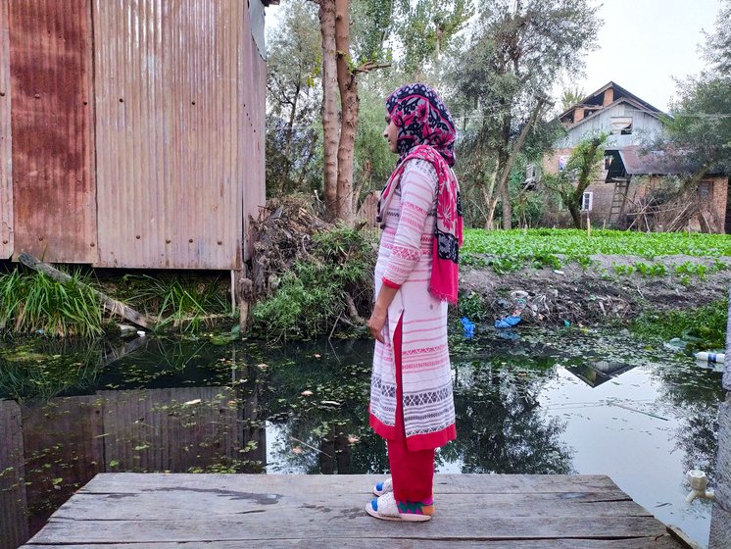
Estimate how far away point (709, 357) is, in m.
5.68
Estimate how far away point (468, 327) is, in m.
6.90
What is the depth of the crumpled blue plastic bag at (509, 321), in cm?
726.2
